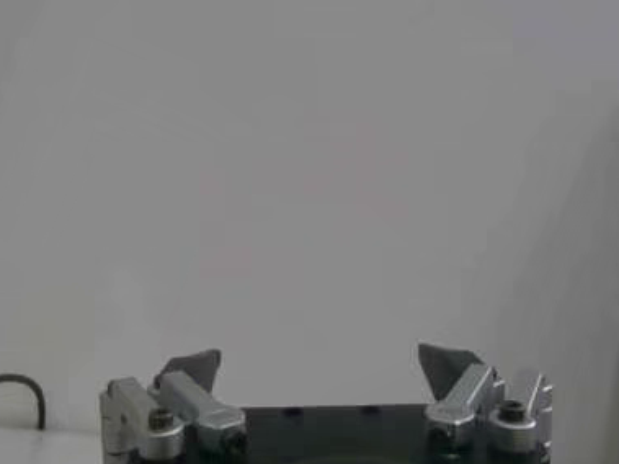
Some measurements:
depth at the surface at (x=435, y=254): 58.4 centimetres
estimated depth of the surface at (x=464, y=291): 58.6 centimetres
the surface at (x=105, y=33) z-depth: 55.4 centimetres
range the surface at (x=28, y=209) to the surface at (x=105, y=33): 19.6 centimetres
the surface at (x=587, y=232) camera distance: 60.8 centimetres
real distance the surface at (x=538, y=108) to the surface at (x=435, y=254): 20.4 centimetres
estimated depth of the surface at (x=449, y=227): 58.8 centimetres
